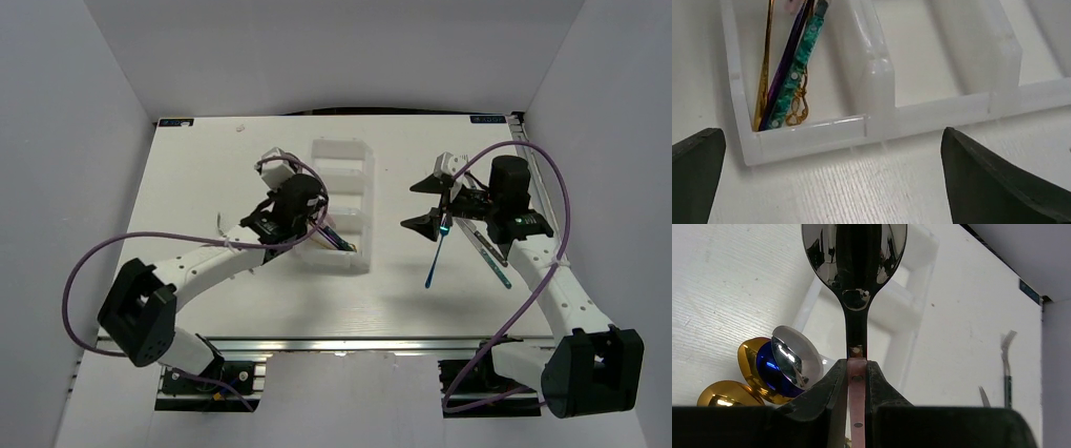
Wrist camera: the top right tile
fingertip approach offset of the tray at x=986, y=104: 153 millimeters.
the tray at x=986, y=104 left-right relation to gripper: Right.
